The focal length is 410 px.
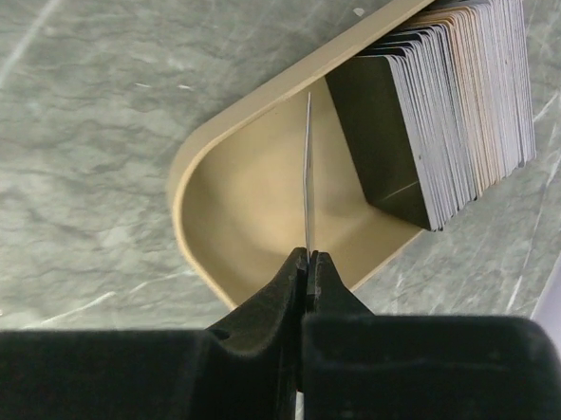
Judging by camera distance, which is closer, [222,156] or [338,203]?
[222,156]

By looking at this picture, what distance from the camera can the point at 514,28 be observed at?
170 millimetres

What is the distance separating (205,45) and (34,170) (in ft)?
0.288

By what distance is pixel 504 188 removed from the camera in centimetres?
28.3

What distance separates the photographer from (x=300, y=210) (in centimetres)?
22.9

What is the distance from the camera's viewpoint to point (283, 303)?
92mm

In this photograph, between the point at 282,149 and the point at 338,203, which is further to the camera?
the point at 338,203

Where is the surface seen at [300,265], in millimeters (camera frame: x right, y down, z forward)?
(6, 17, 123)

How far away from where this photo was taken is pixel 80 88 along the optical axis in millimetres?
176

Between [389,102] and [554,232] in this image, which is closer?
[389,102]

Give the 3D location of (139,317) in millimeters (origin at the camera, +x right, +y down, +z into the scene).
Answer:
(-70, 54, 217)

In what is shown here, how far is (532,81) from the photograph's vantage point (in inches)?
10.23

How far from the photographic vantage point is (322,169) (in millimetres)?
224

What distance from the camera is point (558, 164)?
0.974 ft

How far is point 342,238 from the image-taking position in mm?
234

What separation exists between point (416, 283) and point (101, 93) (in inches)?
8.74

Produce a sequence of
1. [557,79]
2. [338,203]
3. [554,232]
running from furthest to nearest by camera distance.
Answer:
[554,232] → [557,79] → [338,203]

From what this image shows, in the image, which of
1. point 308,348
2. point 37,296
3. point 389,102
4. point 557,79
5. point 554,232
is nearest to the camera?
point 308,348

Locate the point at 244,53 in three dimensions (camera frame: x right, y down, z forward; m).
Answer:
(-0.016, -0.072, 0.193)

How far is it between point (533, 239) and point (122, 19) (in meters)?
0.322

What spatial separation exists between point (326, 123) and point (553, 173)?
20.8cm

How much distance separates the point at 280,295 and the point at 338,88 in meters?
0.133

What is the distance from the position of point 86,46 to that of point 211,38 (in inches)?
1.94
